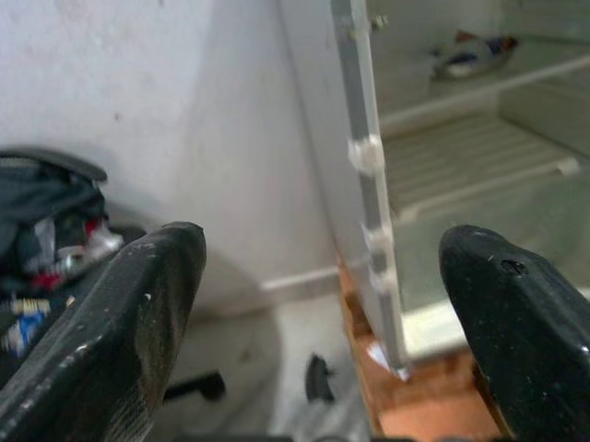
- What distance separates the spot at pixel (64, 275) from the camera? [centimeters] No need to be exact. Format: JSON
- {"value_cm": 64}
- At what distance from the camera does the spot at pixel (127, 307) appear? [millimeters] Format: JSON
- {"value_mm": 60}
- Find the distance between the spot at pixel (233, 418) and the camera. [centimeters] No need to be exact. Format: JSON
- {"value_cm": 88}
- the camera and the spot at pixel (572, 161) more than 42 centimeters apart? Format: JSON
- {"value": true}
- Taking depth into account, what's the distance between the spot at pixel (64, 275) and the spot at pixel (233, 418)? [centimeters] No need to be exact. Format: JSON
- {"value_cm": 51}
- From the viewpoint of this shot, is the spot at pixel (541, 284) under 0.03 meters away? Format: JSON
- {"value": false}
